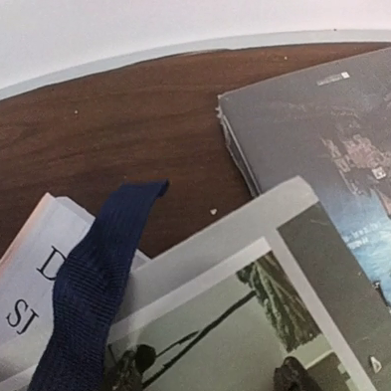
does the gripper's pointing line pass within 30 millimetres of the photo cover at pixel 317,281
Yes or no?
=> no
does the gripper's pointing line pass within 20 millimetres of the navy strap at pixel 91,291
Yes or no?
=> no
